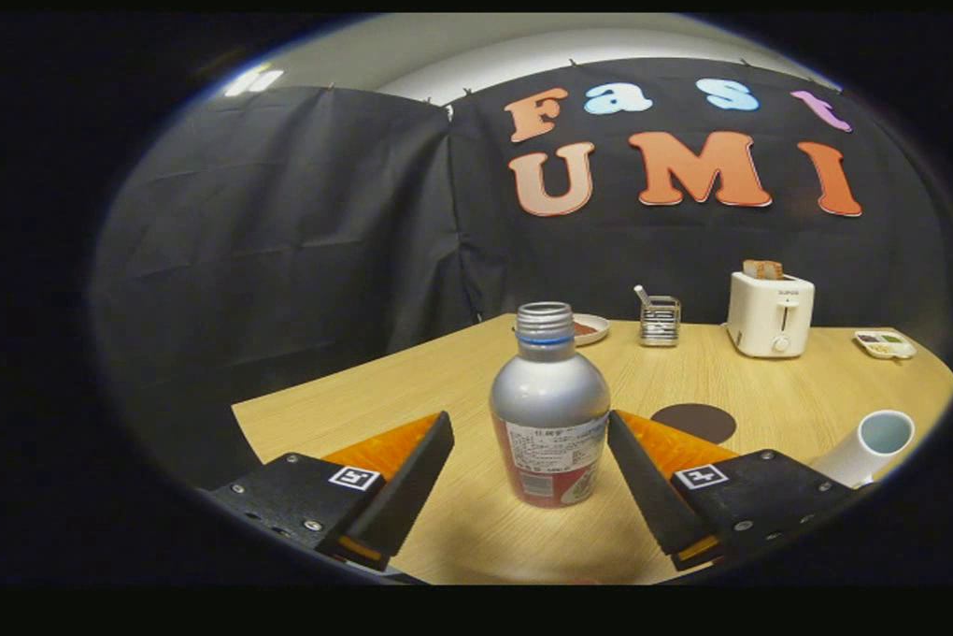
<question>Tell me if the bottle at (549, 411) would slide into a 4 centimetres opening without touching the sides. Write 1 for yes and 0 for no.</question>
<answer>0</answer>
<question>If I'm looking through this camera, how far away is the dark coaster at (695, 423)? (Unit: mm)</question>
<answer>It's about 283 millimetres away.</answer>
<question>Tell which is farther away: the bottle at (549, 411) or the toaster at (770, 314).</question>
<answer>The toaster is deeper.</answer>
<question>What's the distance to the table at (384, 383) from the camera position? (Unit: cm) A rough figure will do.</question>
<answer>It's 47 centimetres away.</answer>
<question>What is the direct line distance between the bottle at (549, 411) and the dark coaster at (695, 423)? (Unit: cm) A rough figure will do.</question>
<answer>Around 24 centimetres, point to point.</answer>
